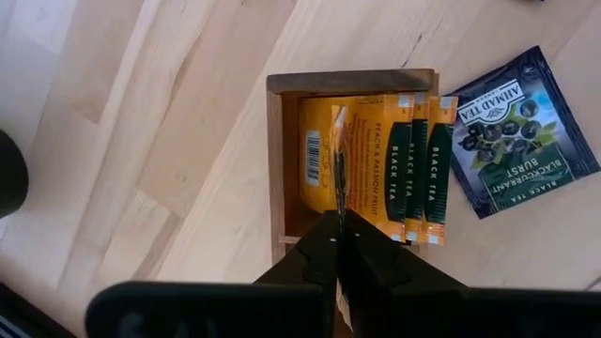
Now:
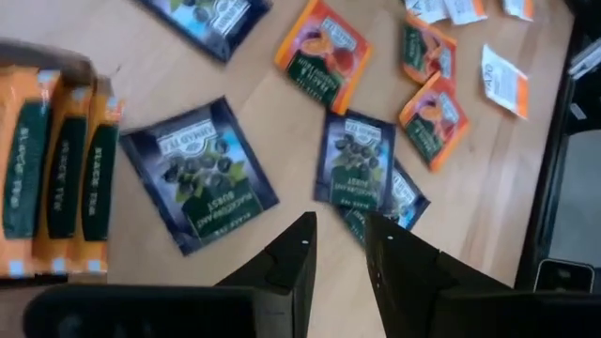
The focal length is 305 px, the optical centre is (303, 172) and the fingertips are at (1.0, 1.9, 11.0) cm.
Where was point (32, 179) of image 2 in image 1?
[401, 183]
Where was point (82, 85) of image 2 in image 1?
[420, 92]
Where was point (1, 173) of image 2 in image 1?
[382, 177]
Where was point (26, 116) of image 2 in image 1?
[394, 136]
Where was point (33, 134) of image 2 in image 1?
[400, 150]
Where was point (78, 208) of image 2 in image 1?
[422, 197]
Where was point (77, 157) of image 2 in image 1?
[421, 157]
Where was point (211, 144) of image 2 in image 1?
[516, 107]
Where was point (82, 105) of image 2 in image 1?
[422, 110]
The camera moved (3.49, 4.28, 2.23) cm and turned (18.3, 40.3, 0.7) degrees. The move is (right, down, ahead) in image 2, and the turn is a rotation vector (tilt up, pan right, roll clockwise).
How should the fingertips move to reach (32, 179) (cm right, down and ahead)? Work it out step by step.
Same point in image 1: (401, 183)
Lens distortion: small
With the camera's turn undone = (401, 183) rotated by (-18.3, -40.3, -0.7) degrees = (175, 292)
Shift in x = 175 - 32 = 143 px
Pixels from centre = 175 - 303 = -128 px
Depth = (focal length * move right - pixels from centre * move ahead) / shift = (305 * 3.49 - (-128) * 2.23) / 143 = (1064.45 - (-285.44)) / 143 = 1349.89 / 143 = 9.4 cm
Right of the camera = (x - centre x) * depth / focal length = (32 - 303) * 9.4 / 305 = -8.4 cm
Down from the camera = (y - centre y) * depth / focal length = (179 - 172) * 9.4 / 305 = 0.2 cm
From the fingertips = (right, down, depth) - fingertips = (-8.4, 0.2, 9.4) - (1.0, 1.9, 11.0) = (-9.4, -1.7, -1.6) cm
Would the fingertips close on that exact spot? no
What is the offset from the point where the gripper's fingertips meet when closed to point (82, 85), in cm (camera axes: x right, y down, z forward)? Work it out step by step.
Same point in image 1: (420, 92)
Lens distortion: small
With the camera's turn undone = (420, 92) rotated by (-18.3, -40.3, -0.7) degrees = (194, 196)
Shift in x = 194 - 82 = 112 px
Pixels from centre = 194 - 303 = -109 px
Depth = (focal length * move right - pixels from centre * move ahead) / shift = (305 * 3.49 - (-109) * 2.23) / 112 = (1064.45 - (-243.07)) / 112 = 1307.52 / 112 = 11.7 cm
Right of the camera = (x - centre x) * depth / focal length = (82 - 303) * 11.7 / 305 = -8.5 cm
Down from the camera = (y - centre y) * depth / focal length = (85 - 172) * 11.7 / 305 = -3.3 cm
From the fingertips = (right, down, depth) - fingertips = (-8.5, -3.3, 11.7) - (1.0, 1.9, 11.0) = (-9.5, -5.2, 0.7) cm
Would the fingertips close on that exact spot? no
